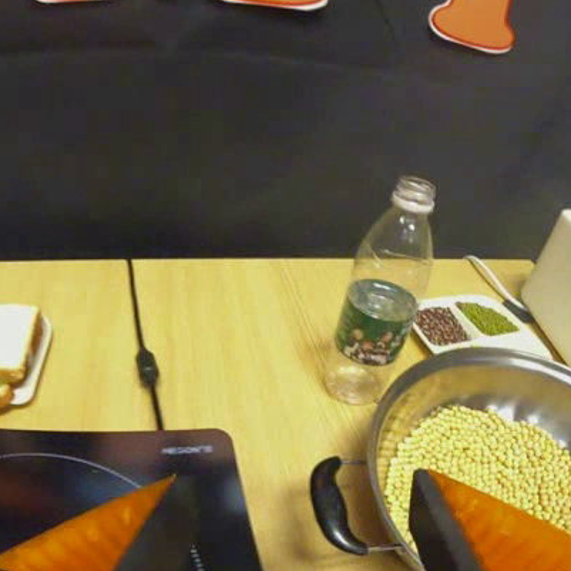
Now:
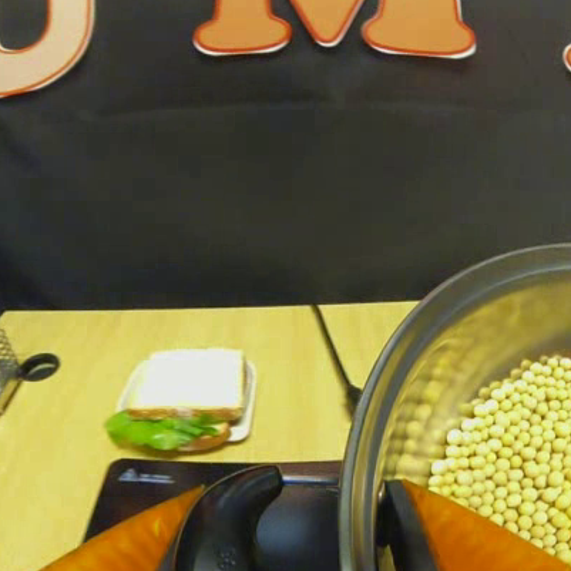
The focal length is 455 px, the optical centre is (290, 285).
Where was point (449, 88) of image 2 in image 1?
[292, 42]
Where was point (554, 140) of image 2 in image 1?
[404, 102]
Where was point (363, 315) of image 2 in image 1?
[178, 272]
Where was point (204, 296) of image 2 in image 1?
[24, 252]
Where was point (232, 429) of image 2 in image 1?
[15, 392]
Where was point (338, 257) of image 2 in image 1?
[156, 213]
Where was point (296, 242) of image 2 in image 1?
[114, 197]
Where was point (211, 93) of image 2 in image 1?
[40, 41]
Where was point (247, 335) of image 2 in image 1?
[53, 290]
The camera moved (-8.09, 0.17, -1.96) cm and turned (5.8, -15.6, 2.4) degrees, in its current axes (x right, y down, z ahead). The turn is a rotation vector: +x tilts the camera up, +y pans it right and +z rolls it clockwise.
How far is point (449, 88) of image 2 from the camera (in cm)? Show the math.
Match in image 1: (292, 42)
Lens distortion: too large to triangulate
Depth by eye ≈ 48.0 cm
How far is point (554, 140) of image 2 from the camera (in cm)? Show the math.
Match in image 1: (404, 102)
Lens distortion: too large to triangulate
Depth by eye ≈ 50.6 cm
